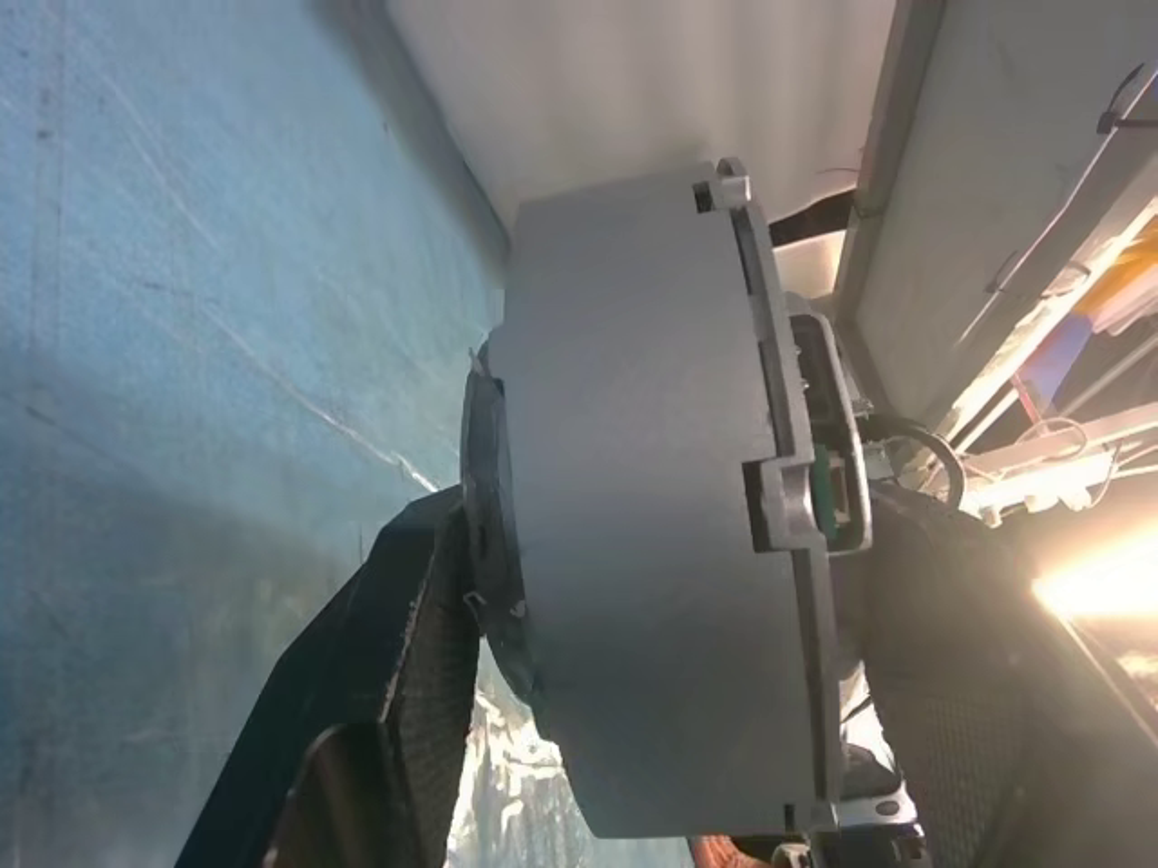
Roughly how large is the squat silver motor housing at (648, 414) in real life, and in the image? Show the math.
True span ≈ 8.6 cm
Edge pixels: (644, 177), (656, 835)
Span in pixels = √((656 − 644)² + (835 − 177)²) = 658 px
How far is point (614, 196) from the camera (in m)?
0.099
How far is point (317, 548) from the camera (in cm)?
21.2
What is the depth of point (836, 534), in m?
0.086
